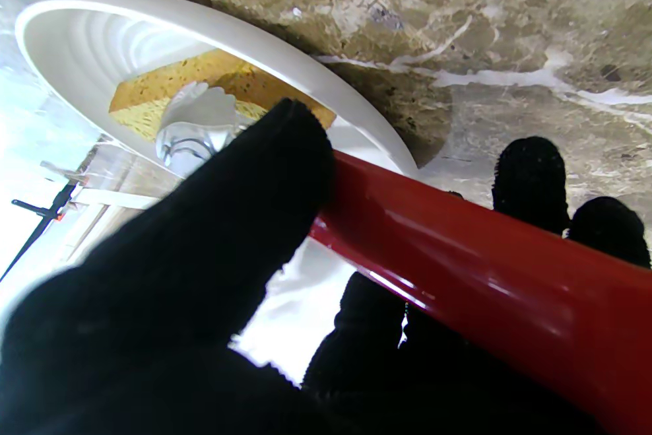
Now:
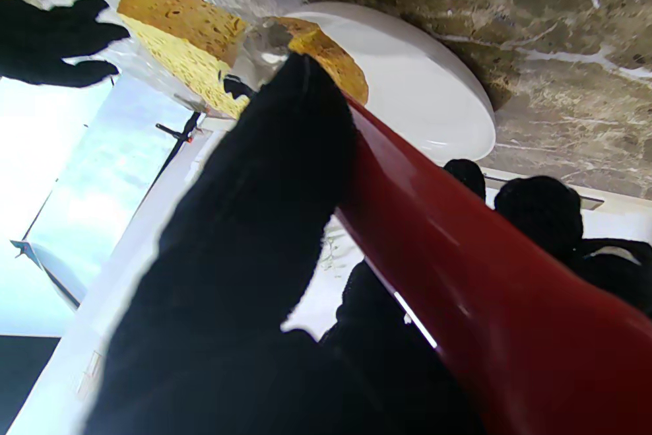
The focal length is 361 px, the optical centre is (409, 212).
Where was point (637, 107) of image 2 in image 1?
[605, 153]
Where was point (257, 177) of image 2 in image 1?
on the gripper
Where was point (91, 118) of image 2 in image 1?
out of view
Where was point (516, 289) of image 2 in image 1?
on the gripper
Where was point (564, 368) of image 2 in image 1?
on the gripper
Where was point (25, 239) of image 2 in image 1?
out of view
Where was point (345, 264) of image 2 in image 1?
hidden
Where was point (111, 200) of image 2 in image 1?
out of view
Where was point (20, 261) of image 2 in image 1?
out of view
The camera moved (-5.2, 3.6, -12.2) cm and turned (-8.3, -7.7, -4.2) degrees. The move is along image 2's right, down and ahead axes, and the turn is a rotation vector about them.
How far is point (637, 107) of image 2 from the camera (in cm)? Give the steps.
In image 1: (605, 153)
Lens distortion: small
Corrected for the turn = (605, 153) rotated by (8.3, 7.7, 4.2) degrees = (688, 108)
Parallax in x = 688 - 637 = 51 px
Pixels from centre = 688 - 409 = 279 px
Depth = (focal length * move right - pixels from centre * move ahead) / parallax = (361 * (-5.2) - 279 * (-12.2)) / 51 = (-1877.2 - (-3403.8)) / 51 = 1526.6 / 51 = 29.9 cm
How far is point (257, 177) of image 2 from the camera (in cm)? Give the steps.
In image 1: it moves with the camera, so can't triangulate
Estimated depth ≈ 6.4 cm
